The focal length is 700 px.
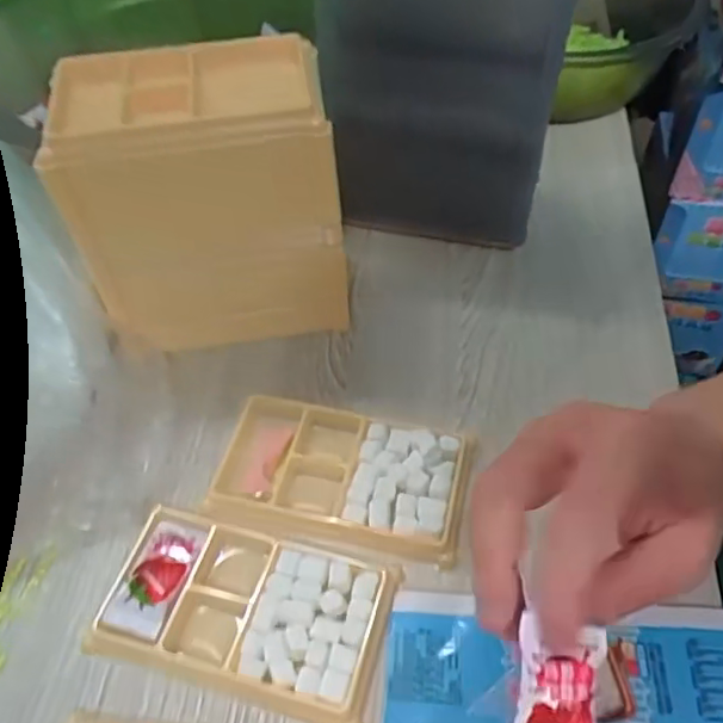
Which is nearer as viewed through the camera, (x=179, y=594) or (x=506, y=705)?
(x=506, y=705)

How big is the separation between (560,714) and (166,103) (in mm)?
319

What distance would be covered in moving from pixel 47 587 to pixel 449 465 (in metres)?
0.215

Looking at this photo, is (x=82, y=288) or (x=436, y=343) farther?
(x=436, y=343)

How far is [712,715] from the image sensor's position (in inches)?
11.51

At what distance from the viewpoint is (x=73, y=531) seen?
1.204ft

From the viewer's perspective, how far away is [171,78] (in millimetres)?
364

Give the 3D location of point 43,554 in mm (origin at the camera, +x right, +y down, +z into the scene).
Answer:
(-165, 100, 361)

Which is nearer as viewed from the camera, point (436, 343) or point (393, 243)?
point (436, 343)

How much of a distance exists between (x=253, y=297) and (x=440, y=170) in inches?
5.89

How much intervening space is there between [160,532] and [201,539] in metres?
0.021

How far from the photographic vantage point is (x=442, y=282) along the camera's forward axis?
1.529ft

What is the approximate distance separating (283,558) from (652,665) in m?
0.174

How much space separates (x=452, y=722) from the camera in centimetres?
29.8

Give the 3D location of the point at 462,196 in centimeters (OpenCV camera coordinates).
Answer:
(6.7, -11.0, 46.3)

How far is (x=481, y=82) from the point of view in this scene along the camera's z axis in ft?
1.302

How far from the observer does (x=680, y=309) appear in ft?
2.694

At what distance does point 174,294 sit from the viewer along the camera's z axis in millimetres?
404

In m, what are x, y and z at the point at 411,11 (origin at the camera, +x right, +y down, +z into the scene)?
(0.027, -0.189, 0.376)

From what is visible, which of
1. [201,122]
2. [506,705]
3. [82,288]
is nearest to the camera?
[506,705]

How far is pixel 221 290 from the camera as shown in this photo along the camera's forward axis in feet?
1.343

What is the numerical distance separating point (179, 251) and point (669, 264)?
57.9 centimetres

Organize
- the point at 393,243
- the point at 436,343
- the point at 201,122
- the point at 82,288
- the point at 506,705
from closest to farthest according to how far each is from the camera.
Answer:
1. the point at 506,705
2. the point at 201,122
3. the point at 82,288
4. the point at 436,343
5. the point at 393,243
